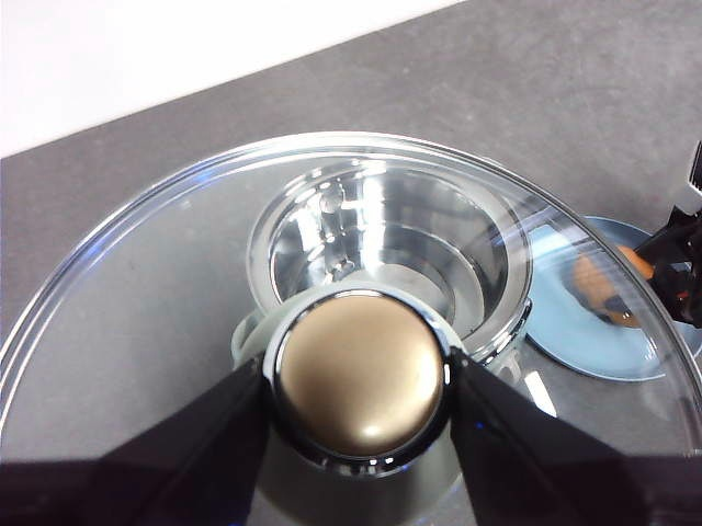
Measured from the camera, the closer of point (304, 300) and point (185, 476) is point (185, 476).
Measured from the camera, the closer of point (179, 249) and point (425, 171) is point (425, 171).
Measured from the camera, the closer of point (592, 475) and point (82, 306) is point (592, 475).
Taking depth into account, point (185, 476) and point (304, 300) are 0.050 m apart.
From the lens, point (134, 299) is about 0.562 m away.
